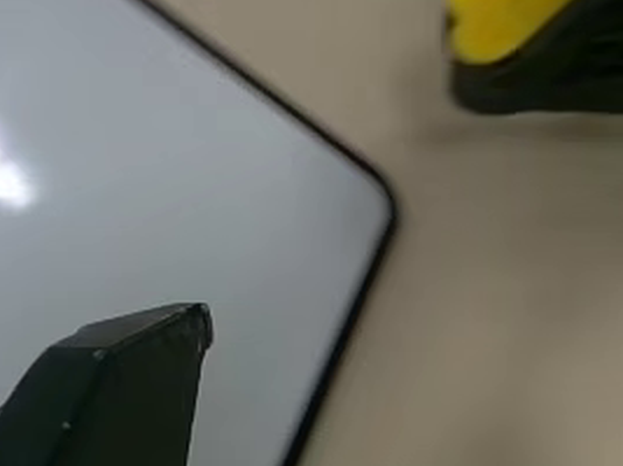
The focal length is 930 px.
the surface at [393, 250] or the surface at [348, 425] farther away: surface at [393, 250]
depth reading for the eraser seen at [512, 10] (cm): 22.2
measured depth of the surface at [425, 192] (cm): 24.8
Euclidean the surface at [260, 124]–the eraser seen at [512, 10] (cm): 6.8
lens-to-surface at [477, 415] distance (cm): 20.4
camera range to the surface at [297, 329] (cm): 21.1
